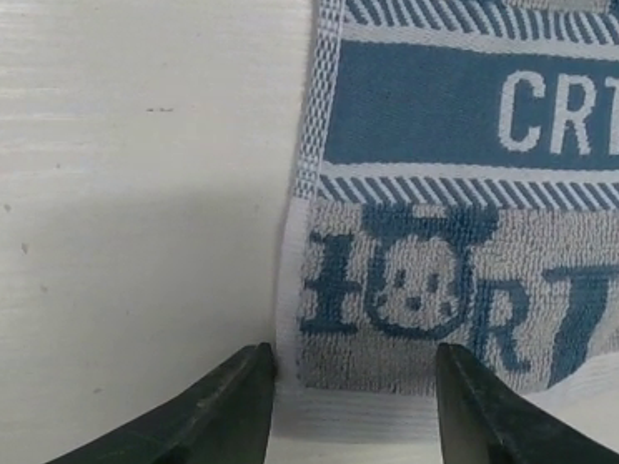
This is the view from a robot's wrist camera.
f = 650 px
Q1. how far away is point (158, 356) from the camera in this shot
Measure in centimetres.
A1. Close to 14.5 centimetres.

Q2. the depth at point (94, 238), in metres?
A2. Somewhere near 0.135 metres.

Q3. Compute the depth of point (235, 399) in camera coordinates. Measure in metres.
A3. I'd say 0.114 metres.

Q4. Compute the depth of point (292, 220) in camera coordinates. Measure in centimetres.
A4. I'd estimate 14.2 centimetres.

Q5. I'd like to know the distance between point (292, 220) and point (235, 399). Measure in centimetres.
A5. Roughly 4.3 centimetres in a straight line.

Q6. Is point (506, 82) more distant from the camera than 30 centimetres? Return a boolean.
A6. False

